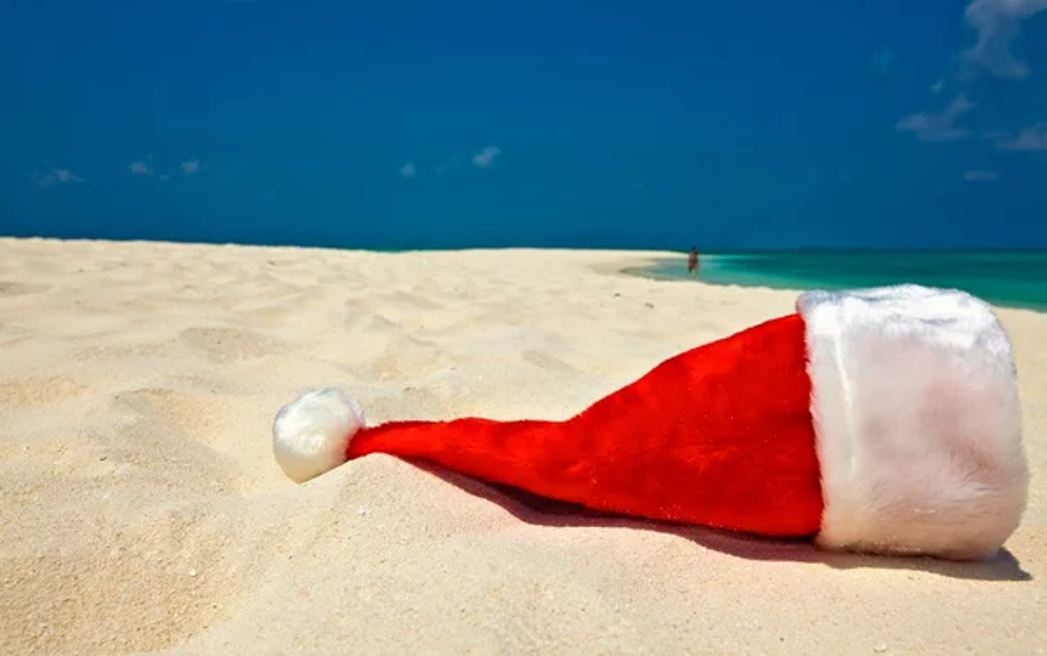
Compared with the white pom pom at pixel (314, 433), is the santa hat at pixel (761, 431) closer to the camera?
yes
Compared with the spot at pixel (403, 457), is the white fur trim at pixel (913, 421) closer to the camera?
yes
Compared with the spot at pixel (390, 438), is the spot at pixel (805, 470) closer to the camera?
yes
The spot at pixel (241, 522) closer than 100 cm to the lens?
yes
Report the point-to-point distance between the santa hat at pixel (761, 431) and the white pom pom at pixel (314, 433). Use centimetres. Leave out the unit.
28.8
